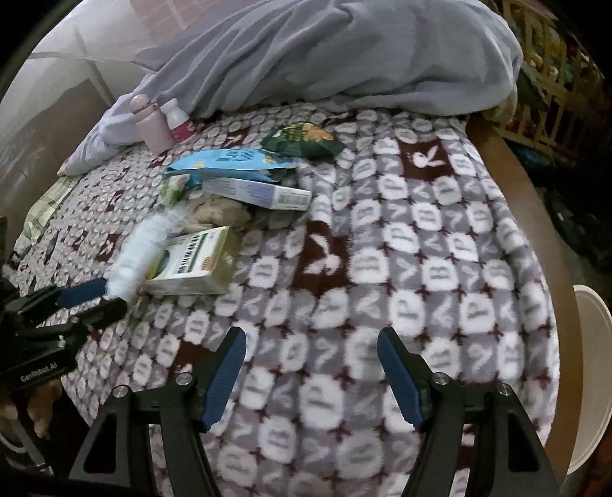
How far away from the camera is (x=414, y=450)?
90 mm

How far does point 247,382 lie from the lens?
0.432 ft

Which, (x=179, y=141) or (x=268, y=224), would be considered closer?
(x=268, y=224)

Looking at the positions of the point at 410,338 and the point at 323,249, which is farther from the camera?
the point at 323,249

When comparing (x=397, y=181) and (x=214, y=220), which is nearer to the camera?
(x=397, y=181)

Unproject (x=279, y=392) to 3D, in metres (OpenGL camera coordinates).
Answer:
(-0.016, -0.069, -0.121)

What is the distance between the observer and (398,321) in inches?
5.00

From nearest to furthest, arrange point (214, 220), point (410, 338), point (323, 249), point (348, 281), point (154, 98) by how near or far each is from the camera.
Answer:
point (410, 338), point (348, 281), point (323, 249), point (214, 220), point (154, 98)

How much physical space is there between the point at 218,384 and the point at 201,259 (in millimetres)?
119

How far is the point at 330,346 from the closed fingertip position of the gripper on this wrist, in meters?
0.013

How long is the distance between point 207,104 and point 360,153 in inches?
13.79

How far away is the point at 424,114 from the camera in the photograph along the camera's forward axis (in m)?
0.211

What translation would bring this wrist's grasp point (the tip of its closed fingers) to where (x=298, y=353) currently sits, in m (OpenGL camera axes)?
(-0.007, -0.011, -0.003)

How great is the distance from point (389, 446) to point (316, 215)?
0.166m

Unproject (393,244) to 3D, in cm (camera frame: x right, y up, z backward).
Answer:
(5.8, 1.8, -15.3)

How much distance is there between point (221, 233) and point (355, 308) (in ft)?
0.401

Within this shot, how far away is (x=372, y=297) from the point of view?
0.134m

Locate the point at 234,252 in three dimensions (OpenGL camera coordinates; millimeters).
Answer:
(-63, 16, -194)

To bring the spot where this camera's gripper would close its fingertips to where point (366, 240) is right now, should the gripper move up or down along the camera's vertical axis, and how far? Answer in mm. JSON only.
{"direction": "up", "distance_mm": 58}

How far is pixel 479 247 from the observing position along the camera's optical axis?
14.2 centimetres

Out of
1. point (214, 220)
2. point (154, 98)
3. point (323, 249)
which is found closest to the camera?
point (323, 249)

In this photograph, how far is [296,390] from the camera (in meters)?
0.118

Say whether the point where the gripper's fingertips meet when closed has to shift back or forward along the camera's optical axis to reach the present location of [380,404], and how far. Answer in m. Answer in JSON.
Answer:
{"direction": "back", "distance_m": 0.022}

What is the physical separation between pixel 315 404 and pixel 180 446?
0.080 metres

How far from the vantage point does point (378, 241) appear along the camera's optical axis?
0.516 feet

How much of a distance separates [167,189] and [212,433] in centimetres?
28.3

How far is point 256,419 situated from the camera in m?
0.115
